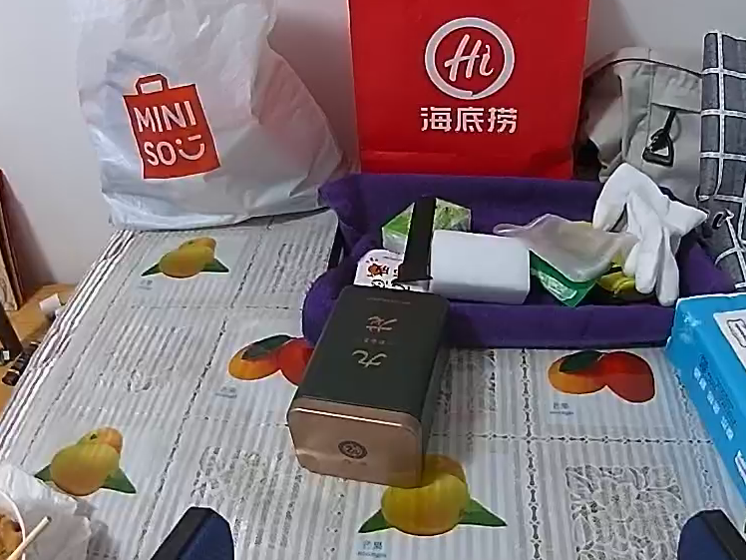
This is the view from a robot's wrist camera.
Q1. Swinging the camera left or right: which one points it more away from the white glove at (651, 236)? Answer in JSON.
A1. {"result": "left"}

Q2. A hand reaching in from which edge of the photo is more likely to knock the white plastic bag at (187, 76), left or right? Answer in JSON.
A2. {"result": "left"}

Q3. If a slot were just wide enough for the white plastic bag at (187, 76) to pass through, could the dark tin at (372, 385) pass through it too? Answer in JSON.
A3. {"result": "yes"}

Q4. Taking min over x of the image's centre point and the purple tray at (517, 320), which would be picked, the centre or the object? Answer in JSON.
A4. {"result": "the centre"}

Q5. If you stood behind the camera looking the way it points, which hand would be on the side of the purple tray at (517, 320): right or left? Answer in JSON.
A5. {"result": "right"}

